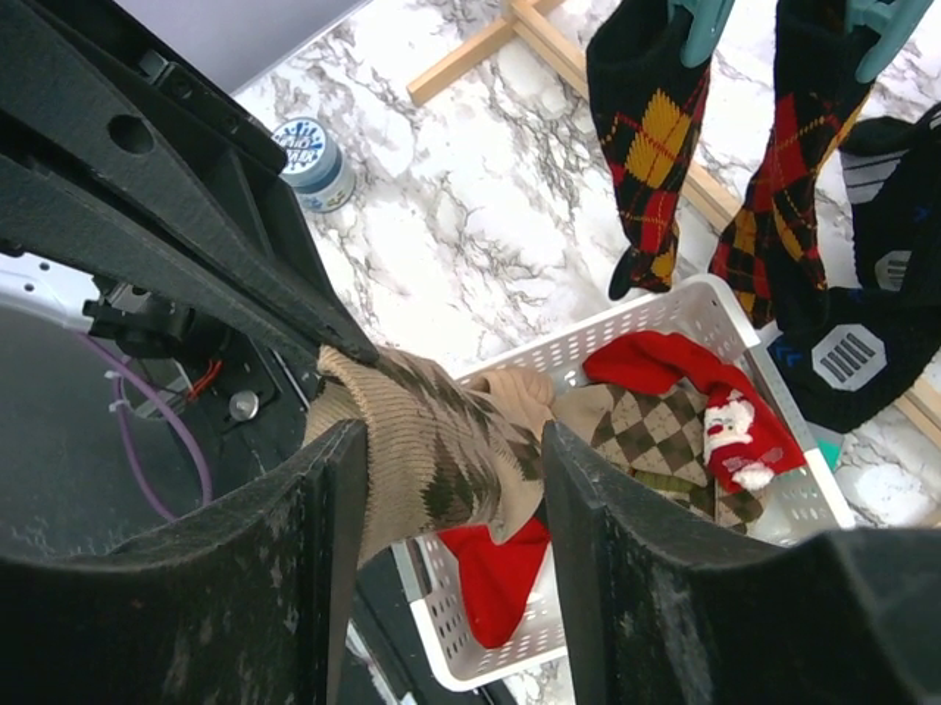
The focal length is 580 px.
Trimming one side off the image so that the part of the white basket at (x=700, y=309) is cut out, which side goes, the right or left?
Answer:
right
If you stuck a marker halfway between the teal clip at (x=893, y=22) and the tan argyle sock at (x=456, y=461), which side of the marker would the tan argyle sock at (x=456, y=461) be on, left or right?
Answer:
left
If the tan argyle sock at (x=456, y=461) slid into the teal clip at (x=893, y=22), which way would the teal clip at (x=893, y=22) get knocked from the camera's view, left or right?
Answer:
right
